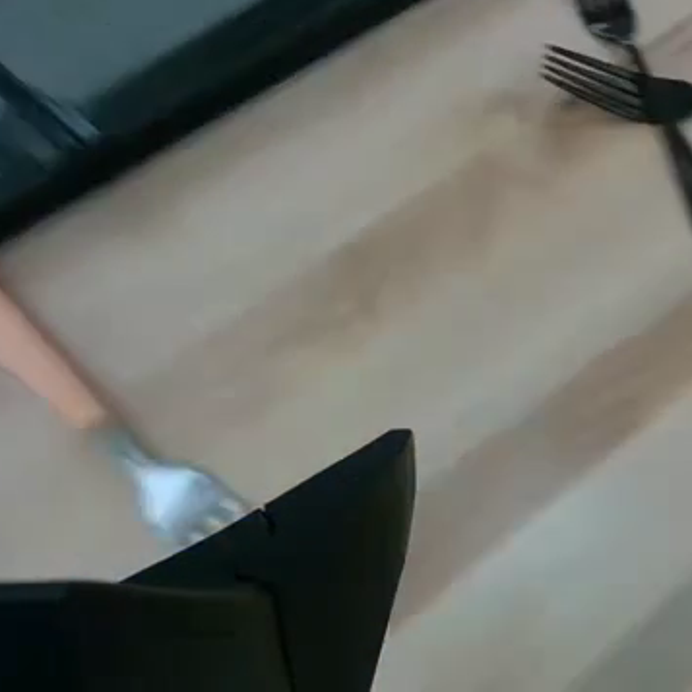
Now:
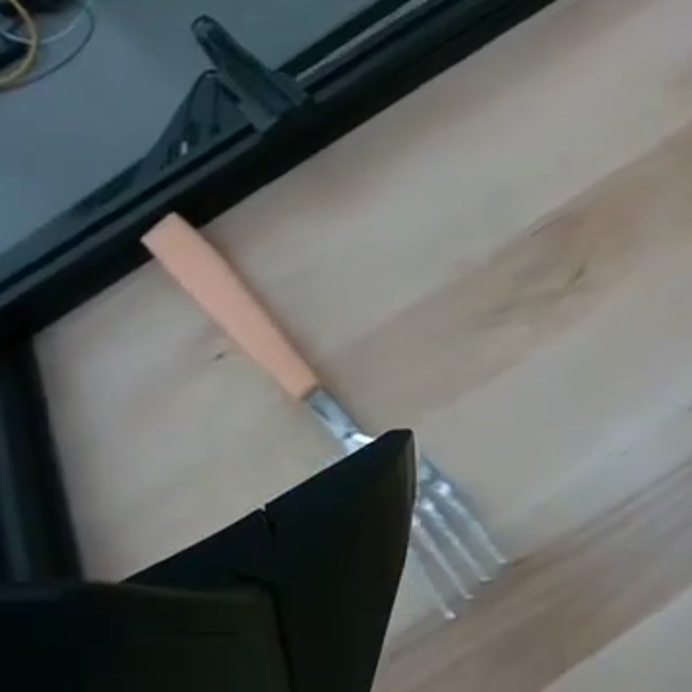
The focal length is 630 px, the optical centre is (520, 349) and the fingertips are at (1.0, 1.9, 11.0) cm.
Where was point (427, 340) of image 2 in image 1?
[221, 364]
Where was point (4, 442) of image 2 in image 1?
out of view
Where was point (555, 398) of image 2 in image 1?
[345, 410]
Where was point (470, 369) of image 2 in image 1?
[263, 389]
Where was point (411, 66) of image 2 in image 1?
[209, 104]
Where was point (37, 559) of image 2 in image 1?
out of view
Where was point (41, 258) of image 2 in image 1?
out of view
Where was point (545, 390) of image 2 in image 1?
[336, 403]
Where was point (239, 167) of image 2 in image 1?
[21, 201]
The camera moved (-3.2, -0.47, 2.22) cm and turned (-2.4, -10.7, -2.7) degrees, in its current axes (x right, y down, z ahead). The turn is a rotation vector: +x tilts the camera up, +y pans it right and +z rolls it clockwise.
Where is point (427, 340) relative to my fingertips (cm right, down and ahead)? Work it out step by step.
Same point in image 1: (221, 364)
Lens distortion: small
With the camera's turn undone = (221, 364) rotated by (2.4, 10.7, 2.7) degrees = (355, 327)
Shift in x = 355 - 427 = -72 px
Pixels from centre = 355 - 520 = -165 px
Depth = (focal length × move right - pixels from centre × move ahead) / shift = (630 × (-3.2) - (-165) × 2.22) / (-72) = (-2016 - (-366.3)) / (-72) = -1649.7 / (-72) = 22.9 cm
Right of the camera = (x - centre x) × depth / focal length = (427 - 520) × 22.9 / 630 = -3.4 cm
Down from the camera = (y - centre y) × depth / focal length = (340 - 349) × 22.9 / 630 = -0.3 cm
Offset = (right, down, depth) - fingertips = (-3.4, -0.3, 22.9) - (1.0, 1.9, 11.0) = (-4.4, -2.2, 11.9) cm
Between the fingers? no
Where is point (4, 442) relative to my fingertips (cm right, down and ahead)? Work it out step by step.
Same point in image 1: out of view, so can't triangulate
Depth ≈ 22.7 cm
Right of the camera ≈ -18.8 cm
Down from the camera ≈ 3.4 cm
Offset = (right, down, depth) - fingertips = (-18.8, 3.4, 22.7) - (1.0, 1.9, 11.0) = (-19.8, 1.5, 11.7) cm
Between the fingers? no
